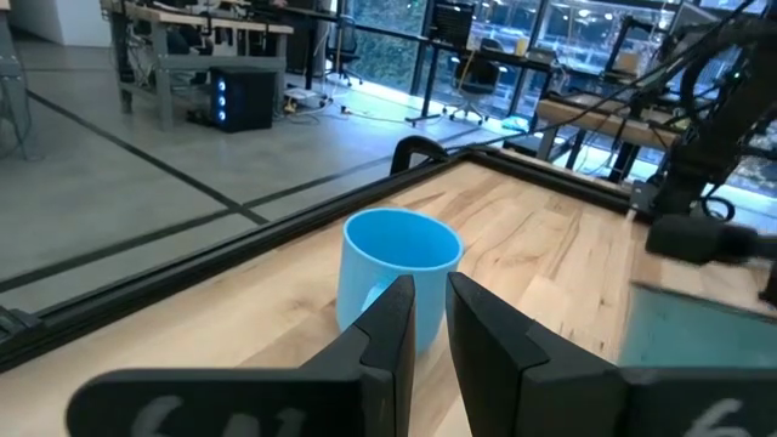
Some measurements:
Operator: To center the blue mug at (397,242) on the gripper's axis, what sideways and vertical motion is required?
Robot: 7 millimeters to the left, 71 millimeters down
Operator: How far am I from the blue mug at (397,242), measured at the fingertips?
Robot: 215 millimeters
